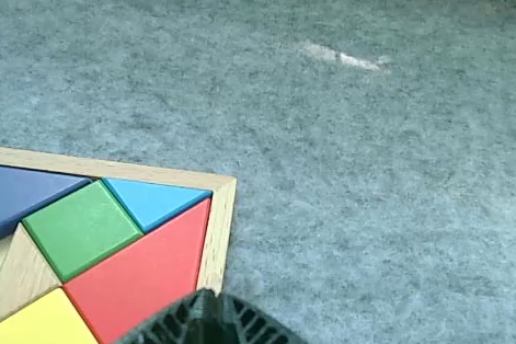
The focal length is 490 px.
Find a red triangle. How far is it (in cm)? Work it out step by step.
Location: (151, 273)
Endpoints: (83, 317), (203, 243)
Apparent size = √((203 − 83)² + (317 − 243)²) = 141 px
Actual size ≈ 5.2 cm
Depth = focal length × actual size ÷ apparent size = 490 × 5.2 ÷ 141 = 18.1 cm
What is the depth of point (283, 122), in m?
0.25
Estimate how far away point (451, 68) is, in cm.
28.1
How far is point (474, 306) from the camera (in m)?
0.20
